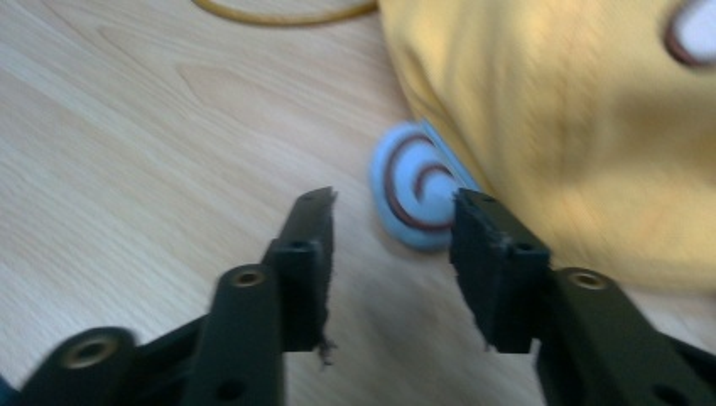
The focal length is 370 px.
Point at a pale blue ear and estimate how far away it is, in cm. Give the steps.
Location: (419, 173)
Opposite edges: (381, 218), (454, 159)
Apparent size = sqrt((454 - 381)^2 + (218 - 159)^2) = 94 px
True size ≈ 3.2 cm
Depth = focal length * true size / apparent size = 370 * 3.2 / 94 = 12.6 cm
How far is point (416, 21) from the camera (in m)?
0.13
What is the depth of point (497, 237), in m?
0.07
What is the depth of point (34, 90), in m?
0.17
